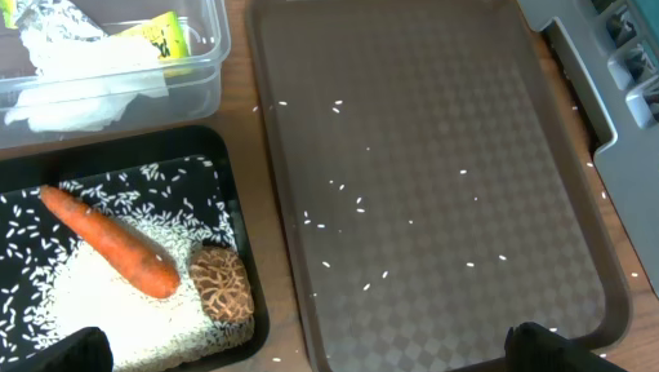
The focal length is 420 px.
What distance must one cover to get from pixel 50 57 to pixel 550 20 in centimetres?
49.5

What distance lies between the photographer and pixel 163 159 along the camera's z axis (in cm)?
35.6

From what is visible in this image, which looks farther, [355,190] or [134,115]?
[355,190]

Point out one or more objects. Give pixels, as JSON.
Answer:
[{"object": "tub", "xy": [210, 43]}]

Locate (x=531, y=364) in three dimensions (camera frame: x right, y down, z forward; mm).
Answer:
(42, 37, 87)

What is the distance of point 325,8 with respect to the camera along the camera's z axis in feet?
1.458

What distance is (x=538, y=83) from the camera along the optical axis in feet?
1.521

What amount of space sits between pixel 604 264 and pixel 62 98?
482mm

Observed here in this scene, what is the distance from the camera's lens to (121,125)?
34.9 centimetres

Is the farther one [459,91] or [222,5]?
[459,91]

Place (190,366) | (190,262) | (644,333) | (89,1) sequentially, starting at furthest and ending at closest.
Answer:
(644,333) → (89,1) → (190,262) → (190,366)

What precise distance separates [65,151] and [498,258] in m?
0.381

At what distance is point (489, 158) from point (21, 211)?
0.419 m

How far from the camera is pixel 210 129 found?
1.092 feet

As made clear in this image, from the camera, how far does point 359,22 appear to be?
1.464 ft

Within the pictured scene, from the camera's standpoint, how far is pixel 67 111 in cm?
30.6

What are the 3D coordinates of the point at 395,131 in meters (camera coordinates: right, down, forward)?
(0.063, -0.053, 0.411)

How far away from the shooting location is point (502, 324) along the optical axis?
36.7cm
